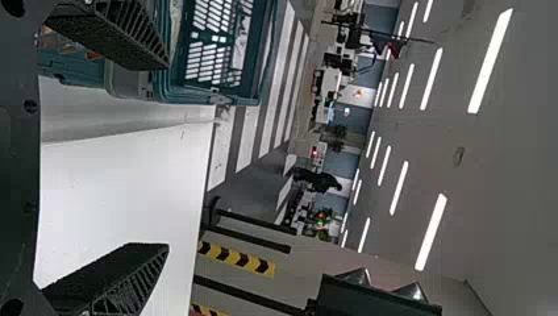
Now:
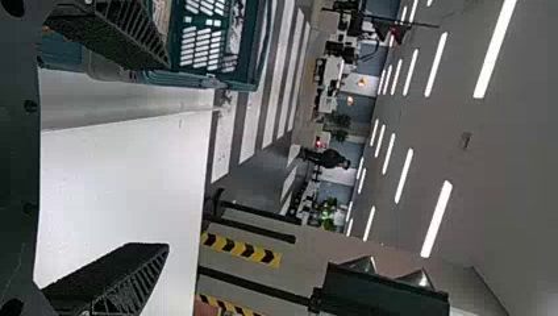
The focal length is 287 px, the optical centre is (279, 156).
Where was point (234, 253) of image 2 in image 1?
[229, 262]
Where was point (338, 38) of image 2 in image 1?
[337, 50]
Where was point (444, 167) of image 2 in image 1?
[439, 180]
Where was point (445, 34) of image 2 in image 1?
[440, 50]
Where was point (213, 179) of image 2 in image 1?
[210, 187]
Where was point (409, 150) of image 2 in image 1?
[405, 162]
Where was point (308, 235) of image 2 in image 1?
[303, 245]
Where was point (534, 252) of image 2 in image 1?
[527, 267]
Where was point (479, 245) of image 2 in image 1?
[473, 259]
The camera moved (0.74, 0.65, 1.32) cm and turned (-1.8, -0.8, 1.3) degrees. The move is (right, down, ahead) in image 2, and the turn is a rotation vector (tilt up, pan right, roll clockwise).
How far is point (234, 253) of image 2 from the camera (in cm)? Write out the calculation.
Same point in image 1: (229, 262)
Lens distortion: small
With the camera's turn undone = (229, 262) rotated by (1.8, 0.8, -1.3) degrees = (236, 253)
Parallax in x = 236 - 234 = 2 px, too small to triangulate
Estimated depth ≈ 257.2 cm
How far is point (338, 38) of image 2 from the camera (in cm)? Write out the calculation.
Same point in image 1: (337, 50)
Lens distortion: small
With the camera's turn undone = (337, 50) rotated by (1.8, 0.8, -1.3) degrees = (339, 38)
Parallax in x = 339 - 338 = 1 px, too small to triangulate
Estimated depth ≈ 854.9 cm
